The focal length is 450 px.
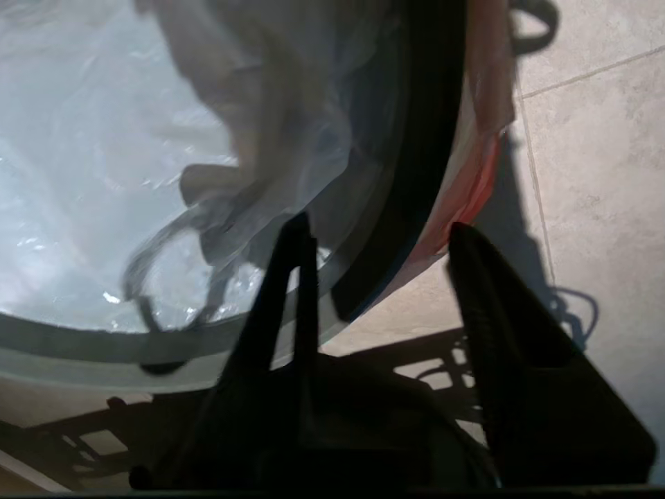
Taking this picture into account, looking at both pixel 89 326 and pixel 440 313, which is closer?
pixel 89 326

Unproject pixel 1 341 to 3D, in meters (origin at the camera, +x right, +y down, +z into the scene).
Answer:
(-0.128, 0.036, 0.177)

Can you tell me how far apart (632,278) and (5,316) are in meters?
0.57

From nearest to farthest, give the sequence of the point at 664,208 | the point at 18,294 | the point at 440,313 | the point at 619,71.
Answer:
the point at 18,294
the point at 619,71
the point at 664,208
the point at 440,313

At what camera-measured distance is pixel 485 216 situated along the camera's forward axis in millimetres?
461

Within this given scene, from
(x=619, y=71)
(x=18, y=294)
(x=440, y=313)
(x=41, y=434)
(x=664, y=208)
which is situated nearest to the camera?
(x=18, y=294)

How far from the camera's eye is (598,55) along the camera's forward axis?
35.4 centimetres

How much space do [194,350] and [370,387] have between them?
51.2cm

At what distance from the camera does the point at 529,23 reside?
0.34 metres

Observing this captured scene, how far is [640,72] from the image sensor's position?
36.0 cm

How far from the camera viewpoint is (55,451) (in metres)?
0.83

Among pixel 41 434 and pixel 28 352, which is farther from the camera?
pixel 41 434

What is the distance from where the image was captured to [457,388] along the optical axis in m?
0.65

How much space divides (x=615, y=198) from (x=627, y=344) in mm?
236

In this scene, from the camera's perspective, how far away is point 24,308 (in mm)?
176

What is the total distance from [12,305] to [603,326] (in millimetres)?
595

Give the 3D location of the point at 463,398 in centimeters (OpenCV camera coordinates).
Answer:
(19.7, 22.3, 66.3)

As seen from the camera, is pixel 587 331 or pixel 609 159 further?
pixel 587 331

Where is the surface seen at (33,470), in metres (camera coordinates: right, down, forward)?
(-0.577, 0.428, 0.881)

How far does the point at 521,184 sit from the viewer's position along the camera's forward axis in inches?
17.05

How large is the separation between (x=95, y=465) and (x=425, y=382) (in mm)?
652

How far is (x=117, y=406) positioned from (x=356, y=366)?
0.40 m

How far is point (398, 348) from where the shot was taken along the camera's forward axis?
599 mm
